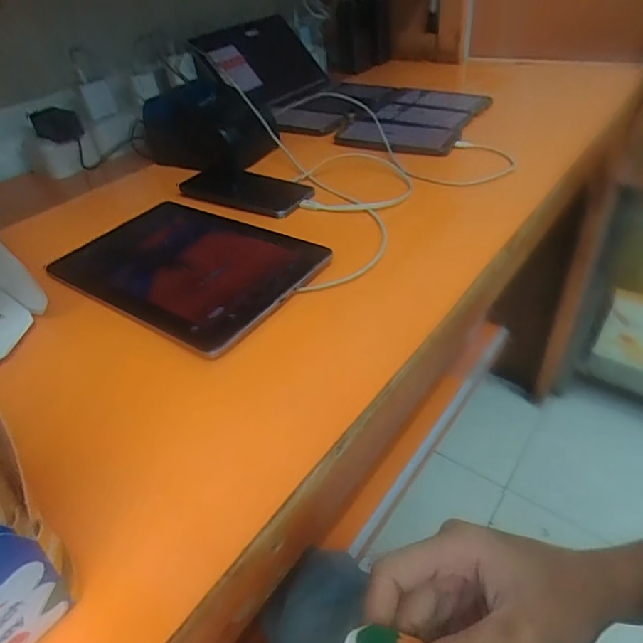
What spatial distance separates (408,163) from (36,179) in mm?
517

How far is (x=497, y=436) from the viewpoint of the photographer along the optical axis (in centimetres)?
115.8

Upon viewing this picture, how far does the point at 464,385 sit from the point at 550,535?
1.253ft

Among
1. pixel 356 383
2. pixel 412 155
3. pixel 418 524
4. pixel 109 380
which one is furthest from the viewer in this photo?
pixel 418 524

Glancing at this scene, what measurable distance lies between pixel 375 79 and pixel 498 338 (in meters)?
0.742

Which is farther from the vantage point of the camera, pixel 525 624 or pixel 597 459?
pixel 597 459

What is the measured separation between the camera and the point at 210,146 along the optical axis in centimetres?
61.9

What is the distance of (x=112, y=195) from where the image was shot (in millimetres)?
650

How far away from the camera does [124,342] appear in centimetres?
39.1

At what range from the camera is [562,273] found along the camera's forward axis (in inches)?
46.54

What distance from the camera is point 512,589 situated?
0.215m

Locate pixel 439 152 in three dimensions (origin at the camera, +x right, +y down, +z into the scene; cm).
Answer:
(15.2, -21.7, 60.8)

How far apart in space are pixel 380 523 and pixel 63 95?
89.3cm

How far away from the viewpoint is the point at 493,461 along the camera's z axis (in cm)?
113.8

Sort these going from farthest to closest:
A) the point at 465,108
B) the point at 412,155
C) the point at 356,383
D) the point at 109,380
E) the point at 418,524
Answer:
the point at 418,524, the point at 465,108, the point at 412,155, the point at 356,383, the point at 109,380

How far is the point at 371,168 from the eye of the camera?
1.962 ft

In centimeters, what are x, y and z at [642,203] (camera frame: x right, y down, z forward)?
(70.9, -26.2, 104.4)

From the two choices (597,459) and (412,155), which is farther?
(597,459)

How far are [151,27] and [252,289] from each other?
53.1cm

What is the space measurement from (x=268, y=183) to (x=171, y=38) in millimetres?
327

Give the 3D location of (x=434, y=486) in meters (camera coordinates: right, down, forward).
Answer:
(0.269, 0.393, 1.129)

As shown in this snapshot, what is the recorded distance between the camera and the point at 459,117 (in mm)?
690
